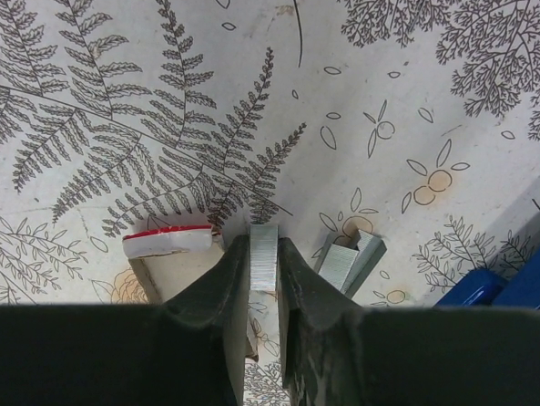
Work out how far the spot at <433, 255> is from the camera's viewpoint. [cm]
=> Roughly 15.5 cm.
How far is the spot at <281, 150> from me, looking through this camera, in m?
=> Roughly 0.134 m.
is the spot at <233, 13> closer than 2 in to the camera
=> Nope.
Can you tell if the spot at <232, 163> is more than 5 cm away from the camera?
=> Yep.
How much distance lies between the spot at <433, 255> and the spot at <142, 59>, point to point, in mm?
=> Roughly 140 mm.
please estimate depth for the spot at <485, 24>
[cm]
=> Roughly 11.6 cm.
